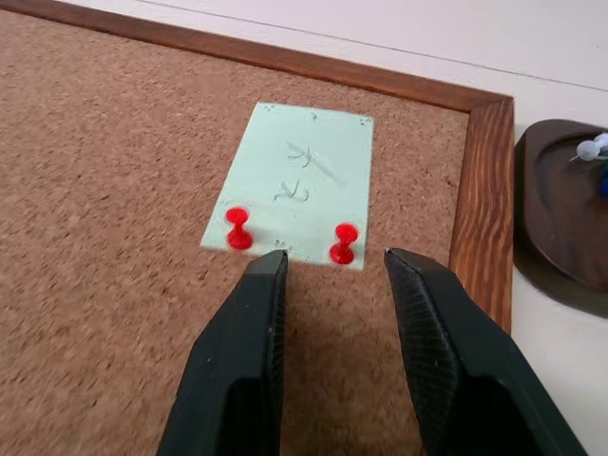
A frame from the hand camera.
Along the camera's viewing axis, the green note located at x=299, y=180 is 5.3in out.
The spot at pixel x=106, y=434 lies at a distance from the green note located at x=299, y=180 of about 3.7in.
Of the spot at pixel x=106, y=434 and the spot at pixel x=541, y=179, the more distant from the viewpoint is the spot at pixel x=541, y=179.
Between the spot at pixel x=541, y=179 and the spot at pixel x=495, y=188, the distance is 1.0in.
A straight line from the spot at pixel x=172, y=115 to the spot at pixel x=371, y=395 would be 5.1in long.
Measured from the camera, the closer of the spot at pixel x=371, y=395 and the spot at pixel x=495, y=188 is the spot at pixel x=371, y=395.
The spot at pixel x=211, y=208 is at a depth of 4.9in.
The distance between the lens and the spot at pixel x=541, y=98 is 7.7in.
